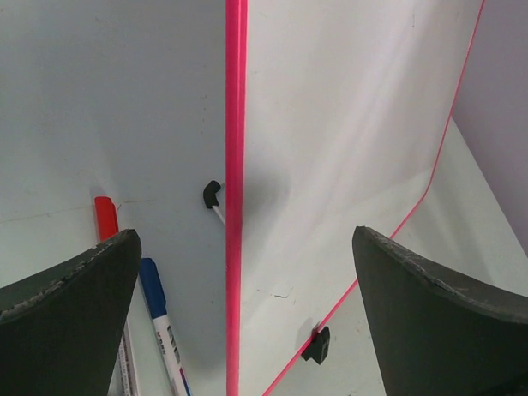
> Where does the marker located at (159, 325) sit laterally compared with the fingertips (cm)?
It comes to 5.9 cm to the left.
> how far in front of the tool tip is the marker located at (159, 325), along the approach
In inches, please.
About 0.4 in, forward only.
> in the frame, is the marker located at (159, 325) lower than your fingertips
Yes.
